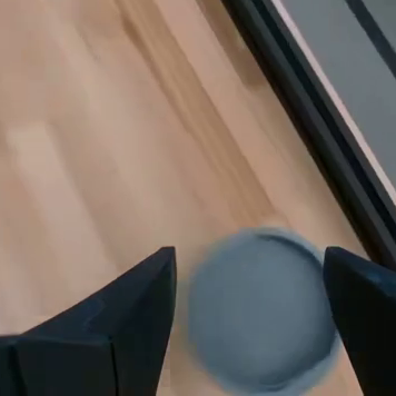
Operator: how much further forward from the gripper tips to the grey-topped round metal can at <259, 311>
No need to be exact.
Robot: 3 cm
Operator: Which direction along the image's vertical axis must the gripper shift to point at the grey-topped round metal can at <259, 311>?
Robot: down
